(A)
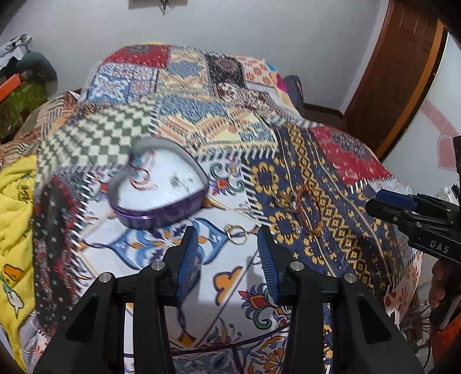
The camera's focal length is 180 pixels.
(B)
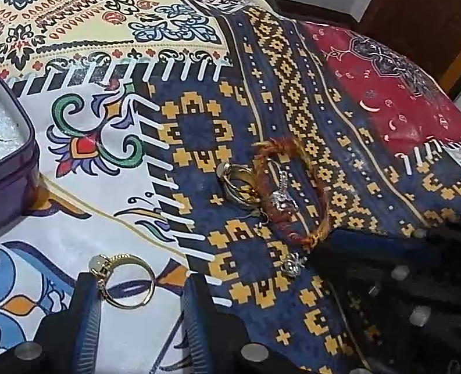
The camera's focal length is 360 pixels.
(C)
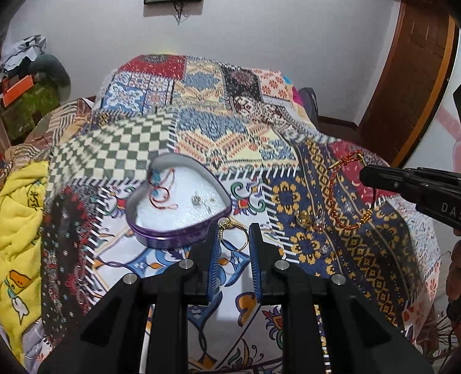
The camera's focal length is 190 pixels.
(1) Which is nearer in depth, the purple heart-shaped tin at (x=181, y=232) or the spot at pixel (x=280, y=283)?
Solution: the spot at pixel (x=280, y=283)
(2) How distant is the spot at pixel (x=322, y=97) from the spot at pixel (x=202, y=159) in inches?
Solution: 72.5 inches
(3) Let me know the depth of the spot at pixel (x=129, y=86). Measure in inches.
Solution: 17.6 inches
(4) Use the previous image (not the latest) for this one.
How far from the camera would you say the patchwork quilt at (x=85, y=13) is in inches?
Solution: 6.8 inches
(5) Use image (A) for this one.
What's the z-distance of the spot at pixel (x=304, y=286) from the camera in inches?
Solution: 2.4 inches
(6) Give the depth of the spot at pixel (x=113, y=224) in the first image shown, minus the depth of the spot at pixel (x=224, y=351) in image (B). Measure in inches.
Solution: 2.9 inches
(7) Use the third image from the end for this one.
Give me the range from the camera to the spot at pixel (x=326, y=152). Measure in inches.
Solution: 11.2 inches
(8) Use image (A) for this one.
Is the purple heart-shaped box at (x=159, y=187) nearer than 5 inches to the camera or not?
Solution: no
